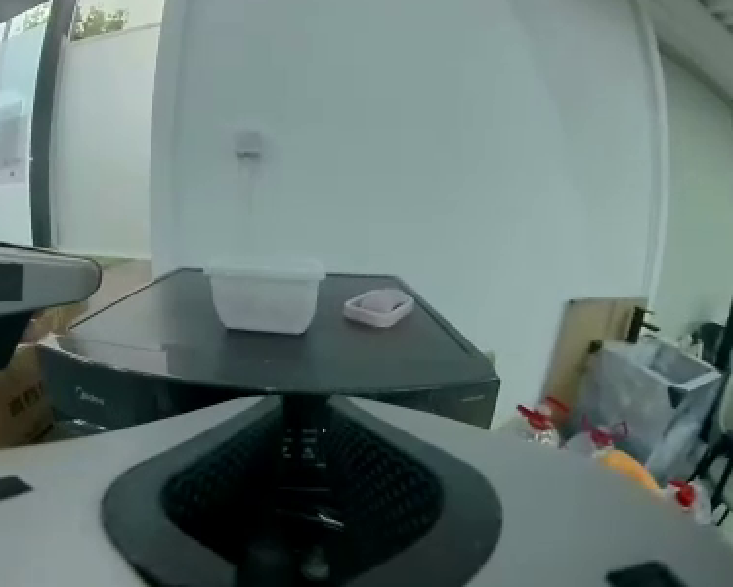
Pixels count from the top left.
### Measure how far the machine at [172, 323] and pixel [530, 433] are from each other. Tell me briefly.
The machine at [172, 323] and pixel [530, 433] are 114.0 centimeters apart.

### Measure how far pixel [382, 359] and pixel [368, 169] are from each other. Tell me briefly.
Pixel [382, 359] and pixel [368, 169] are 80.2 centimeters apart.

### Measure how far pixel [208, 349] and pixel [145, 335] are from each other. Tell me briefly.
Pixel [208, 349] and pixel [145, 335] are 10.6 centimeters apart.

